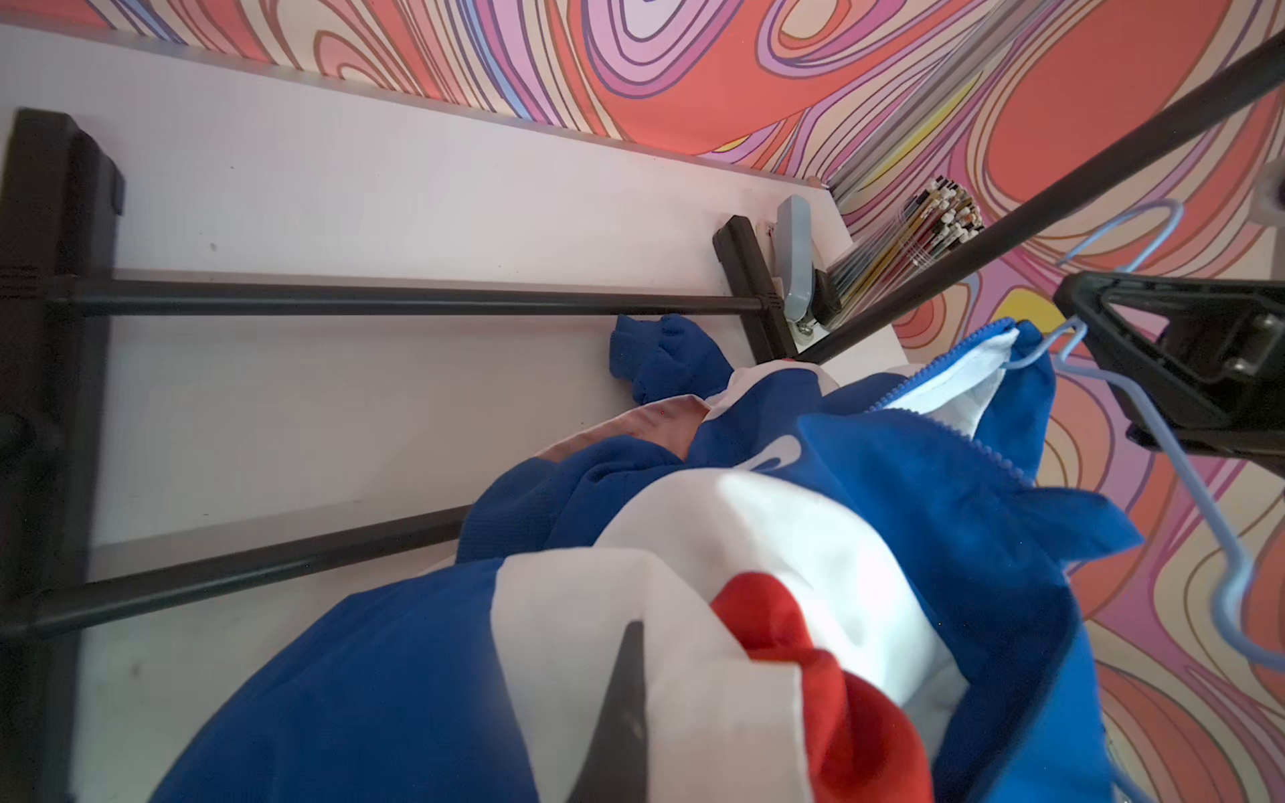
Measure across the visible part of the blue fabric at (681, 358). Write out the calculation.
Actual size ≈ 11.0 cm
Edge pixels: (609, 360), (724, 357)
Size in pixels = √((724 − 609)² + (360 − 357)²) = 115 px
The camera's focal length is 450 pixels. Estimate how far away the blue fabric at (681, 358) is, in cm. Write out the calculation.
Distance = focal length × actual size ÷ size in pixels = 450 × 11.0 ÷ 115 = 43.0 cm
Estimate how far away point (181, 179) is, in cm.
31.7
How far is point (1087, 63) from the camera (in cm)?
53.0
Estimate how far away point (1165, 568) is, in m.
0.504
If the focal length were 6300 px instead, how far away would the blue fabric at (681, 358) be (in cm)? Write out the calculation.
Distance = focal length × actual size ÷ size in pixels = 6300 × 11.0 ÷ 115 = 602.6 cm
